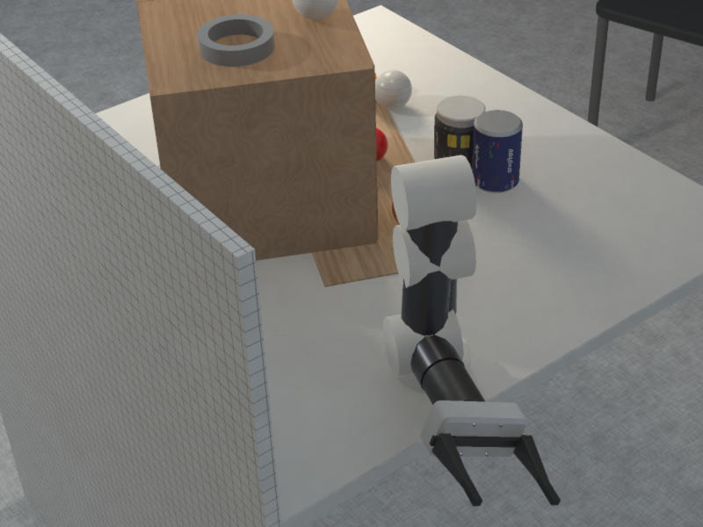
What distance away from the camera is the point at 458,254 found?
1.491 metres

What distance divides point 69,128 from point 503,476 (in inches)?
55.47

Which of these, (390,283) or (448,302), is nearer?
(448,302)

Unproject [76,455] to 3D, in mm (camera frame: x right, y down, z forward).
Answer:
(-442, 309, 2026)

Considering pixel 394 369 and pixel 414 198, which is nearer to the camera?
pixel 414 198

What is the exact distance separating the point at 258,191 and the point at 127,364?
321mm

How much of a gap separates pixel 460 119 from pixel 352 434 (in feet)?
1.992

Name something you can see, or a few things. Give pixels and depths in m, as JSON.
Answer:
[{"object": "ball", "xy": [393, 89], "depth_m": 2.107}]

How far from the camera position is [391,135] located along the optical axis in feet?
6.850

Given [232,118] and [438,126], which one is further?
[438,126]

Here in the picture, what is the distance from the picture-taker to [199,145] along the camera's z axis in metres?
1.696

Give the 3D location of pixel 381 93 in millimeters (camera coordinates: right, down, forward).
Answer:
(51, -286, 2114)

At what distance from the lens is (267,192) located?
176.5 cm

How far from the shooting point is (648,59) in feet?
12.618

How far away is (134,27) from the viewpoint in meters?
4.107

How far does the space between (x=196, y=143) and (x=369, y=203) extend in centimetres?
27.3

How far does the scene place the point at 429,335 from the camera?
1.533 m

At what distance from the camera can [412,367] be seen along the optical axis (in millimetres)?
1530
